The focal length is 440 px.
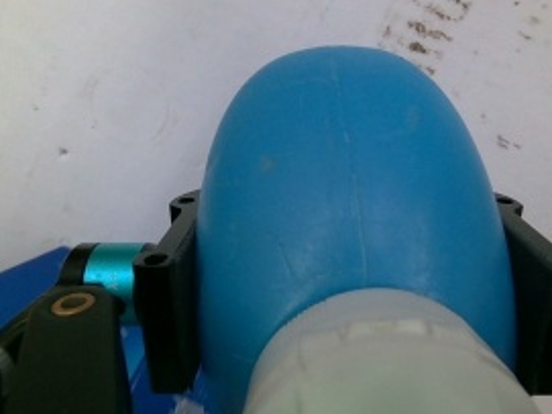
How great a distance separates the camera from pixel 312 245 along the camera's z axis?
0.075m

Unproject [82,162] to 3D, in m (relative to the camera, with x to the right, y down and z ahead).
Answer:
(-0.125, -0.029, 0.295)

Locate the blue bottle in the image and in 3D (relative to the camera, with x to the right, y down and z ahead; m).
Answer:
(349, 211), at (0.013, 0.001, 0.077)

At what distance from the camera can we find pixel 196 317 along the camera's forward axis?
0.088m

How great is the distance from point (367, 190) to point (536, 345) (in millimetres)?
44

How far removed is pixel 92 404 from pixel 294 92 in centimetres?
6.6

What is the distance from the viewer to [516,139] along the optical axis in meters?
0.272

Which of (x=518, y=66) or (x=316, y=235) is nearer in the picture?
(x=316, y=235)

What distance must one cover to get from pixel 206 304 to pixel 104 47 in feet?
0.813

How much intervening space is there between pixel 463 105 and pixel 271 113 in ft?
0.726

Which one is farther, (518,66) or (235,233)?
(518,66)

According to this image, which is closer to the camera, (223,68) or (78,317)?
(78,317)

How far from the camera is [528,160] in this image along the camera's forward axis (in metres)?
0.274

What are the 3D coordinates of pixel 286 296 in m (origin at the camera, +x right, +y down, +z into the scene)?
(0.002, 0.015, 0.073)

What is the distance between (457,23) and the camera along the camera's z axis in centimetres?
26.4

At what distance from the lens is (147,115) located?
0.287 m

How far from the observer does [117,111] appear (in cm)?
28.8

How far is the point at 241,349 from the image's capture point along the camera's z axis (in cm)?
7.6
